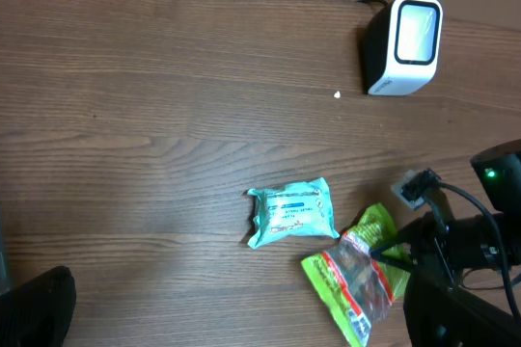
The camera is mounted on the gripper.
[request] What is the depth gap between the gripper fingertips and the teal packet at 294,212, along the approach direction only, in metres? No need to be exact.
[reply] It's 0.26 metres.
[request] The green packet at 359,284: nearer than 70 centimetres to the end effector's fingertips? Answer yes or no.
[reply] Yes
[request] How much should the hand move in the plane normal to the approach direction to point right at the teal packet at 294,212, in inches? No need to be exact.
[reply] It's 3 inches to the right and 6 inches down.
